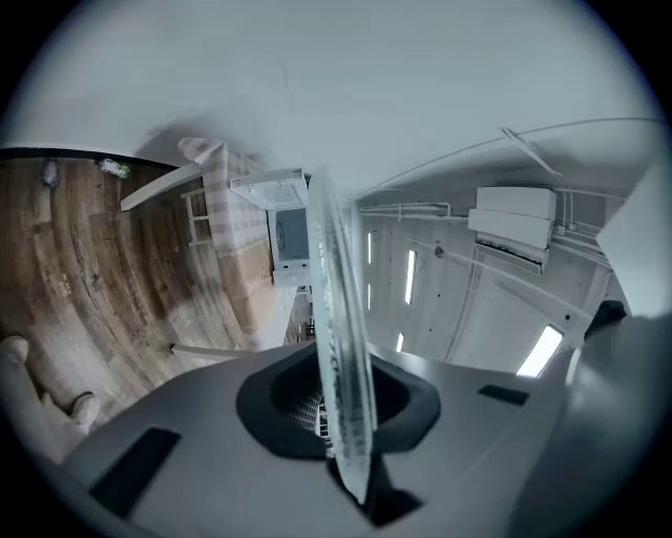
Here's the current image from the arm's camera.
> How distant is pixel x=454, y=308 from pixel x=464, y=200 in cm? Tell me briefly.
Straight-line distance, pixel x=464, y=200 to pixel x=454, y=308: 218 centimeters.
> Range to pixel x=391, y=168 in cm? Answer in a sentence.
The distance between the camera and pixel x=391, y=168 comes out to 162 centimeters.
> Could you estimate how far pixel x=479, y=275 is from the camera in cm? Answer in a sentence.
From the lens, pixel x=479, y=275 is about 200 centimeters away.
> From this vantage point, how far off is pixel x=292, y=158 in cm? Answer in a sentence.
In this image, the depth of pixel x=292, y=158 is roughly 115 centimeters.
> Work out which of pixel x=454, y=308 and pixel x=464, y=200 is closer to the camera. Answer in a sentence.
Comparing pixel x=454, y=308 and pixel x=464, y=200, the smaller distance from the camera belongs to pixel x=464, y=200.
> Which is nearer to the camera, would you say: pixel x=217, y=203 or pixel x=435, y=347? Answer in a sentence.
Of pixel x=217, y=203 and pixel x=435, y=347, the lower depth value goes to pixel x=217, y=203.
